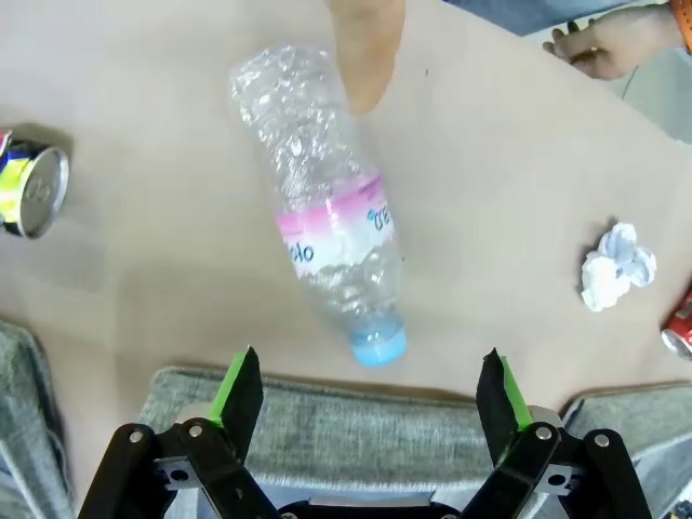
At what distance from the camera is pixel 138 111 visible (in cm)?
19.2

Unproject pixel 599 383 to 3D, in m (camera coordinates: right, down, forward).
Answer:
(0.296, 0.131, 0.364)

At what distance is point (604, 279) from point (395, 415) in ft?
0.64

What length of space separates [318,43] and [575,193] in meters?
0.23

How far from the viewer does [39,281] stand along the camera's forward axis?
0.20 m

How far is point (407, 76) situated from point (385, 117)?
0.03 meters

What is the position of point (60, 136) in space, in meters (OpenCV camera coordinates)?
(-0.165, -0.078, 0.182)

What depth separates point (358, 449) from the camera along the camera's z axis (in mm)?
217

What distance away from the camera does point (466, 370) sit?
0.30 meters

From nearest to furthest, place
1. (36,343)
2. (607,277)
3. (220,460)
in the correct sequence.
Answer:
(220,460) → (36,343) → (607,277)

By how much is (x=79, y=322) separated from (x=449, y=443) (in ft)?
0.85

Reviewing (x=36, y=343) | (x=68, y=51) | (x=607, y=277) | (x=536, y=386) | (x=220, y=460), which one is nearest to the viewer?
(x=220, y=460)

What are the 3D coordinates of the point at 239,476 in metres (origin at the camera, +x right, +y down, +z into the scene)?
(-0.023, 0.049, 0.082)

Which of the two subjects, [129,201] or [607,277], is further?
[607,277]

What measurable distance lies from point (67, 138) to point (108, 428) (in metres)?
0.20

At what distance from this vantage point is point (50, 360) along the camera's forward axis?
0.22 metres

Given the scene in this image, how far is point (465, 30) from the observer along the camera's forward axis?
0.724 ft

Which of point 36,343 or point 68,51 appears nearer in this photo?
point 68,51

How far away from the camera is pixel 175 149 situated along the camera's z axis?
0.670 feet

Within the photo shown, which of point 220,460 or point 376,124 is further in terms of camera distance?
point 376,124

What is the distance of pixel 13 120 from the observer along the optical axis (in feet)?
0.55

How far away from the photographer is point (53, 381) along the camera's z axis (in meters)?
0.22

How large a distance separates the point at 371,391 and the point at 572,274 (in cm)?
20.2
